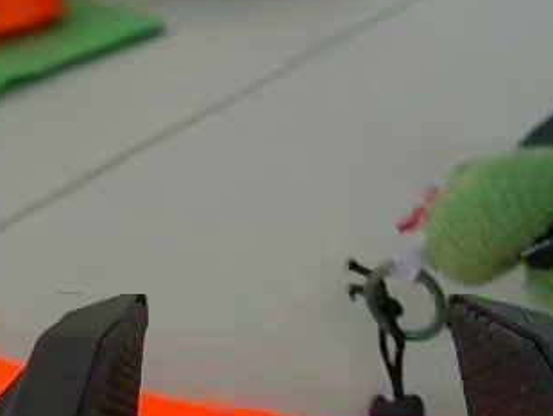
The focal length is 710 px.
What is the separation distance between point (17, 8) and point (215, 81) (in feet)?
0.519

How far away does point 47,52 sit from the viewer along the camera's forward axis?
1.375 feet

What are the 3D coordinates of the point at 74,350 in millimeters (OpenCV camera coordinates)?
(-22, 16, 75)

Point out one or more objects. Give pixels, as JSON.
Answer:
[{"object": "thin dark cord", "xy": [387, 355]}]

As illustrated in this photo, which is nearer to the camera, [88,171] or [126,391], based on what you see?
[126,391]

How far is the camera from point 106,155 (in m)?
0.322

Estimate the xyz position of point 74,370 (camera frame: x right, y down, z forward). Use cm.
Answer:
(-2.1, 1.7, 7.2)

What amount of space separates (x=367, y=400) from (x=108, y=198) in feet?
0.491

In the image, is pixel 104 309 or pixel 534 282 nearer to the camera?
pixel 104 309

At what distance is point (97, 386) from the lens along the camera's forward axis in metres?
0.072

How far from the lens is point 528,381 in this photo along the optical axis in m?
0.079

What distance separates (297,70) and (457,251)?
9.26 inches

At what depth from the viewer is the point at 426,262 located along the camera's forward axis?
0.167 meters

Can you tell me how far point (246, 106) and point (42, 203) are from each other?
0.110 m

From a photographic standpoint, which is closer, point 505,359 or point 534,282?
point 505,359

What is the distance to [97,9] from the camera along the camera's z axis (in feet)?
1.569

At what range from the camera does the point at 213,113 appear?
1.128 ft

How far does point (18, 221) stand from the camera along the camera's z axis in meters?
0.281
